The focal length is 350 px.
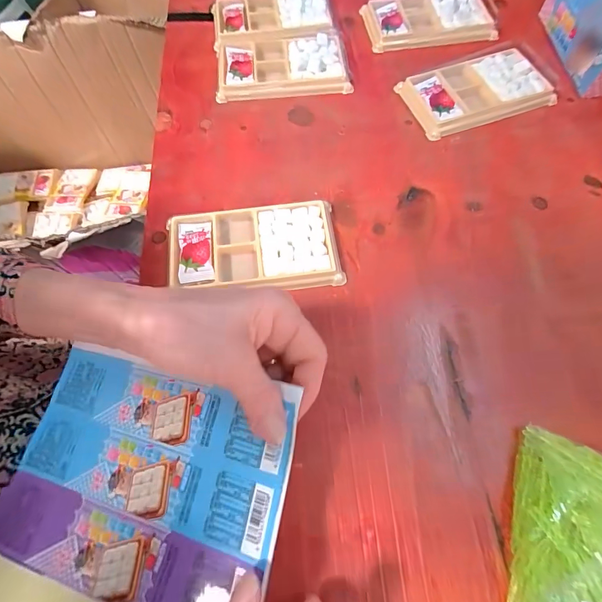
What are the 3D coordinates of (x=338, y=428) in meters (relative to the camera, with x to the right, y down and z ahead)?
(0.025, 0.086, 0.237)

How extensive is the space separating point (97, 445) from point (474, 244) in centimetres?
30.8

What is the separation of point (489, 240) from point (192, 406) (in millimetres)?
258

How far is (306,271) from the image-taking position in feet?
0.888

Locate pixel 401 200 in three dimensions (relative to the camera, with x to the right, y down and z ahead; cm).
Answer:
(8.9, -8.9, 30.9)

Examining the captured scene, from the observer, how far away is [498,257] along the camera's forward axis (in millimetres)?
278

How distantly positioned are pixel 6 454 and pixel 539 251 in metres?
0.425

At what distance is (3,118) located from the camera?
2.201 ft

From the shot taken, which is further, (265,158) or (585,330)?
(265,158)

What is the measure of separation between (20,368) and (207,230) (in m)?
0.224

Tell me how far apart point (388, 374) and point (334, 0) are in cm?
46.4

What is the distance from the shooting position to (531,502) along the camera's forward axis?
20.5cm

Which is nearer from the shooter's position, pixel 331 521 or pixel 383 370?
pixel 331 521

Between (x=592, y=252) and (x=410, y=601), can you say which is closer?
(x=410, y=601)

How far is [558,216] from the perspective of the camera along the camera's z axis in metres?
0.295

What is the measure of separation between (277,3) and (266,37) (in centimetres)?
5.9

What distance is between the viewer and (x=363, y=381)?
0.245m

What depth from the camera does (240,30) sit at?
391 mm

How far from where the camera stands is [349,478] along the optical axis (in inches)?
8.91

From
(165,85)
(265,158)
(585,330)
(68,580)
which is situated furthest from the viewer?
(165,85)

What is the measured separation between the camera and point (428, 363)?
0.815ft

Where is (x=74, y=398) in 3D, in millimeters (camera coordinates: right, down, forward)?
(-153, 66, 238)

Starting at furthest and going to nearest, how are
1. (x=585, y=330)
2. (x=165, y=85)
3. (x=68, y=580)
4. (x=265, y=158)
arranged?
(x=165, y=85) > (x=265, y=158) > (x=585, y=330) > (x=68, y=580)
